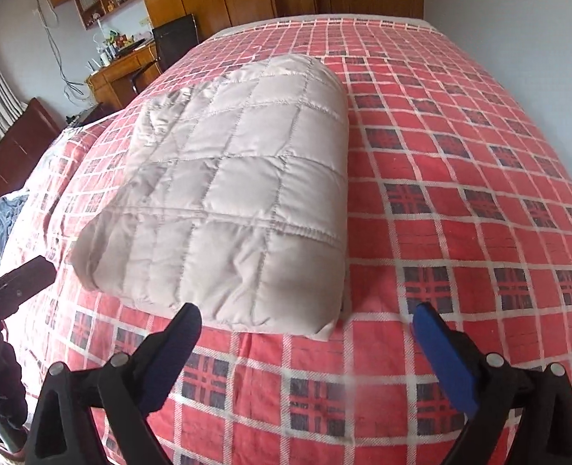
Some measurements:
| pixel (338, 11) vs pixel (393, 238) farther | Pixel (338, 11). |
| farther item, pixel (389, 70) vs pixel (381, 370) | Pixel (389, 70). |
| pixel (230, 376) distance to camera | 18.4 centimetres. |
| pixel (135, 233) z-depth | 17.3 centimetres. |
